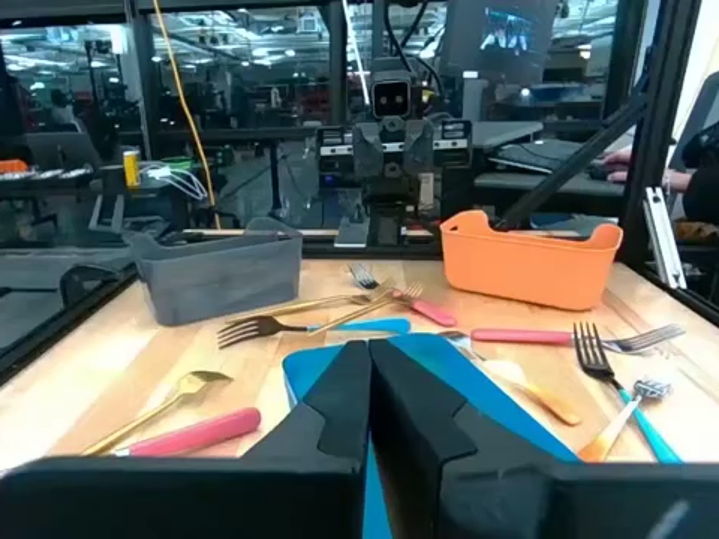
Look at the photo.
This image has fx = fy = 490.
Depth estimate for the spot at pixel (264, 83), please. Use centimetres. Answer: 347.6
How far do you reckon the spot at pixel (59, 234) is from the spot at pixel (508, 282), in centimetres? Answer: 363.0
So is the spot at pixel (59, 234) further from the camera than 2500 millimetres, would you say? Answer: Yes.
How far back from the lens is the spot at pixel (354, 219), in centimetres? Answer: 89.2
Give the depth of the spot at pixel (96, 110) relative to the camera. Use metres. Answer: 3.316
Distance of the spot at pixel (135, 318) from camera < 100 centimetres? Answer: Yes.
